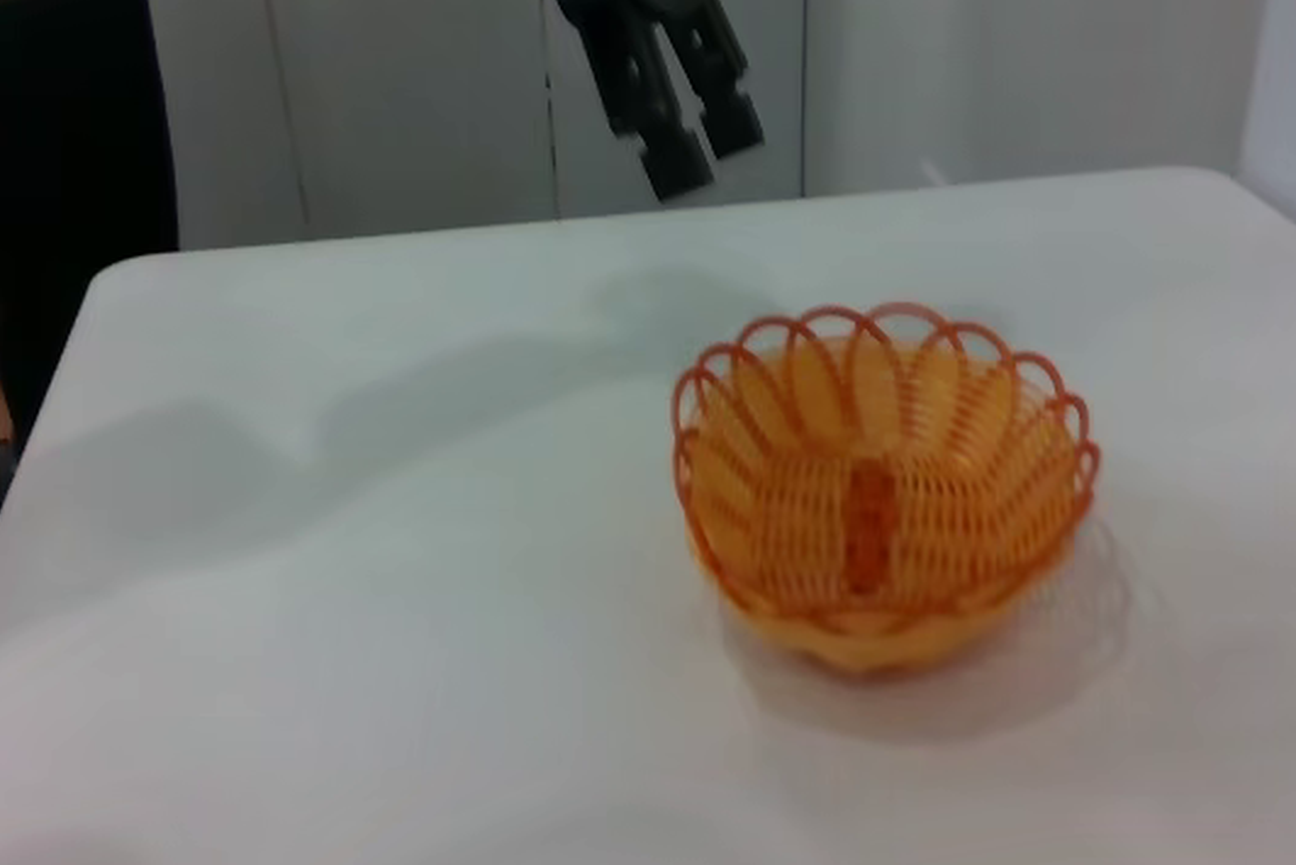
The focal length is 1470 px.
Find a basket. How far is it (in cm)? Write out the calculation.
Location: (885, 486)
Opposite edges: (681, 497), (1092, 481)
Size in pixels = sqrt((1092 - 681)**2 + (497 - 481)**2) = 411 px
Real size ~ 13.9 cm
Depth = focal length * real size / size in pixels = 1470 * 13.9 / 411 = 49.7 cm
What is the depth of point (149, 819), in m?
0.415
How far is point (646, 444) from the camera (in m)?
0.588
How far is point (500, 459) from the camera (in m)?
0.579
